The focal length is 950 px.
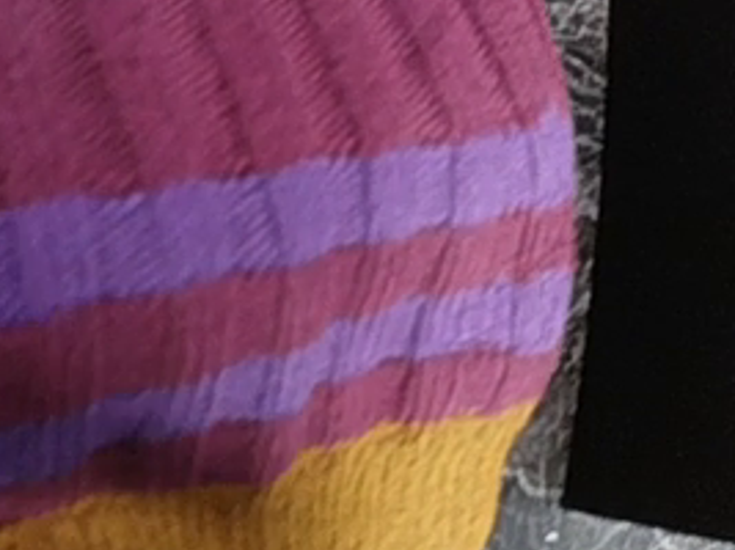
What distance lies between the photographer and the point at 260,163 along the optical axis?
3.55 inches

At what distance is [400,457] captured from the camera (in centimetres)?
11.8

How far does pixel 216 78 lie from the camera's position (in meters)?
0.090

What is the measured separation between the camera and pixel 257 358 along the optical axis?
92 mm

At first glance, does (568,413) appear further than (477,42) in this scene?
Yes

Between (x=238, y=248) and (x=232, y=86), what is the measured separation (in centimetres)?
1.6

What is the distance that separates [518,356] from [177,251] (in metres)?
0.053

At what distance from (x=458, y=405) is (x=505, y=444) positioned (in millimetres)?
18

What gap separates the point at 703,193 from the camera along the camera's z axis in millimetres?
160

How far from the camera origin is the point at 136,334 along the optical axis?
0.265 feet

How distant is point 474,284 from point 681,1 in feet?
0.292

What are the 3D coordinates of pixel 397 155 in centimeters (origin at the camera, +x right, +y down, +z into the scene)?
(0.3, -1.3, 10.0)

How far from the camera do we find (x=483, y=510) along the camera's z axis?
13.4 cm

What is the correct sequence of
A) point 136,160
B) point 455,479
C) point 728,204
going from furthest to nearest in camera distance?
point 728,204 > point 455,479 > point 136,160

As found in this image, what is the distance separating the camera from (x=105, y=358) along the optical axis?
0.079 meters

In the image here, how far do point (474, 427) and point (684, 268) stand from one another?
0.059 metres

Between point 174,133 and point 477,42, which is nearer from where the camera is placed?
point 174,133

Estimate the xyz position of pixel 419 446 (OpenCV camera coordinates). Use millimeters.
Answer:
(7, 22, 119)

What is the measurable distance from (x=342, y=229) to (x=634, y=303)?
89 millimetres

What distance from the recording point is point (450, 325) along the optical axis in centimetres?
11.4

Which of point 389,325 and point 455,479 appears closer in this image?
point 389,325

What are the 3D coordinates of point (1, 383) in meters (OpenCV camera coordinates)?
(-0.030, 0.009, 0.074)

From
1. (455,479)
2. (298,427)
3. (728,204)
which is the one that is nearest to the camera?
(298,427)
